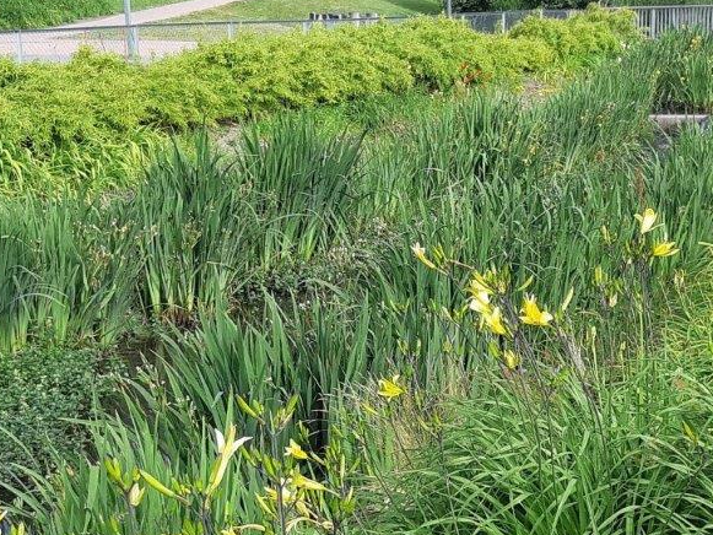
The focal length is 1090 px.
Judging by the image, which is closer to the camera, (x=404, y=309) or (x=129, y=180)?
(x=404, y=309)

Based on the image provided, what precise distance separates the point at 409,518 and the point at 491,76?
11888 millimetres

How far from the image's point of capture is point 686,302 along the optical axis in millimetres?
4587

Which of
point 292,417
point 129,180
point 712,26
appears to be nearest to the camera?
point 292,417

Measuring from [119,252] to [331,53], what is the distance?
26.1 ft

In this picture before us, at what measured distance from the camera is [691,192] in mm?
5549

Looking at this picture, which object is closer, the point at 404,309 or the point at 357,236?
the point at 404,309

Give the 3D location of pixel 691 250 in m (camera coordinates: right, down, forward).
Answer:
(1.58, -0.08, 5.03)

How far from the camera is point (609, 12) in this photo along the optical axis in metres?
21.8

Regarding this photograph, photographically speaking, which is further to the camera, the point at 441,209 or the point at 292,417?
the point at 441,209

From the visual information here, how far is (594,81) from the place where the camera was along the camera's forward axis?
37.4 feet

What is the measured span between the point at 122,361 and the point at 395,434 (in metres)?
2.46

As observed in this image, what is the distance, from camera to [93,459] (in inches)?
194

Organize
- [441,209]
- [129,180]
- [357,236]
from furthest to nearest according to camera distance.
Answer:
1. [129,180]
2. [357,236]
3. [441,209]

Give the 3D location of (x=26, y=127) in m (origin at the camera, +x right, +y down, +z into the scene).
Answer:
(-2.65, -1.13, 9.07)

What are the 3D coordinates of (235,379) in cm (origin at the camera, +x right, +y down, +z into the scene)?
(-45, 42, 411)

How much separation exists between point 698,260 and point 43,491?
3184mm

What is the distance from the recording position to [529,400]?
300cm

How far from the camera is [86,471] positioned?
10.6 feet

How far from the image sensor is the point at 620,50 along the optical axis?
17827 mm

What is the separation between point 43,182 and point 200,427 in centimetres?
462

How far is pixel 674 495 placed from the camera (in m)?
2.45

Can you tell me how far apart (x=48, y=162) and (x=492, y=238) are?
5130 mm
